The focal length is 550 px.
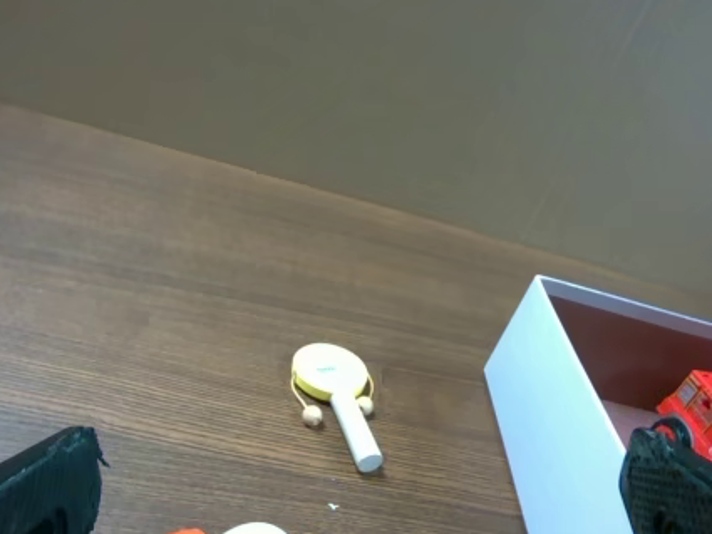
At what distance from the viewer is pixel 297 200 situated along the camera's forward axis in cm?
57.0

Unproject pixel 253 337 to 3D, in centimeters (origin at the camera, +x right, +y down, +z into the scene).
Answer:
(-6.9, 4.8, 37.1)

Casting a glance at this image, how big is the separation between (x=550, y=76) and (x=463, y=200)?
0.16 meters

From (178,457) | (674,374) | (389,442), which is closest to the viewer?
(178,457)

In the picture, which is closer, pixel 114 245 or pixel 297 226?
pixel 114 245

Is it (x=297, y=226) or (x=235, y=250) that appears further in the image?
(x=297, y=226)

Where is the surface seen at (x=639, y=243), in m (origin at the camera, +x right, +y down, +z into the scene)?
(0.340, -0.028, 0.644)

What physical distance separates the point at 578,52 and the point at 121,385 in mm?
504

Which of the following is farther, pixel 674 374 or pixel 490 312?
pixel 490 312

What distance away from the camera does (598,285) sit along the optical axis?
0.61 m

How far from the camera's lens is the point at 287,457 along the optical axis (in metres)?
0.30

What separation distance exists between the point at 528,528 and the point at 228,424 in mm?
175

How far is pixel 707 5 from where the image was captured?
50.7 centimetres

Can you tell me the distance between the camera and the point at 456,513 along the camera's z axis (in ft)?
0.98

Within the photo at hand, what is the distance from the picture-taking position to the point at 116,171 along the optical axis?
509 millimetres

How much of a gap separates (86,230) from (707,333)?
1.536 feet

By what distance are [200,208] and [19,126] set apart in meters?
0.20

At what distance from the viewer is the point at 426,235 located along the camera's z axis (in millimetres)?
589

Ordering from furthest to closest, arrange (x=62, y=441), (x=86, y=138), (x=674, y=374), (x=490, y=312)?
(x=86, y=138), (x=490, y=312), (x=674, y=374), (x=62, y=441)

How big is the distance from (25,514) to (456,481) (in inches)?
10.92

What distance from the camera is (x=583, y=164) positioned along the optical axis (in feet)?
1.95

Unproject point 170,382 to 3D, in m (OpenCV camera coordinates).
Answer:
(-0.108, 0.067, 0.319)

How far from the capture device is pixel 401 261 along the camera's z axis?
0.52 metres
